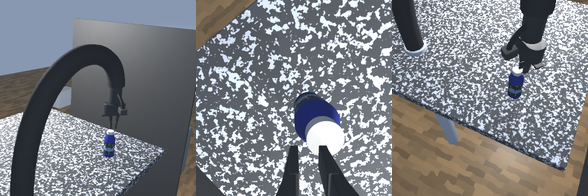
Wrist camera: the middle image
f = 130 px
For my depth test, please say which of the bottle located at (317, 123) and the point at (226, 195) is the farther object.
Of the bottle located at (317, 123) and the point at (226, 195), the camera is farther from the point at (226, 195).

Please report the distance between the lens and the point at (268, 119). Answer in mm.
In this image, the depth of the point at (268, 119) is roughly 224 mm.

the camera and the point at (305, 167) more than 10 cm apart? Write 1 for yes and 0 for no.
1

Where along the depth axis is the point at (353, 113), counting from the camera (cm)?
From the viewpoint of this photo, the point at (353, 113) is 22.3 cm away.

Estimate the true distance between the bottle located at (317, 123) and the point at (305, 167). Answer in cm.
Measured point to point, the bottle located at (317, 123) and the point at (305, 167) are 17.2 cm apart.

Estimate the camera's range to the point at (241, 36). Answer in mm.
The camera sees the point at (241, 36) at a depth of 203 mm.

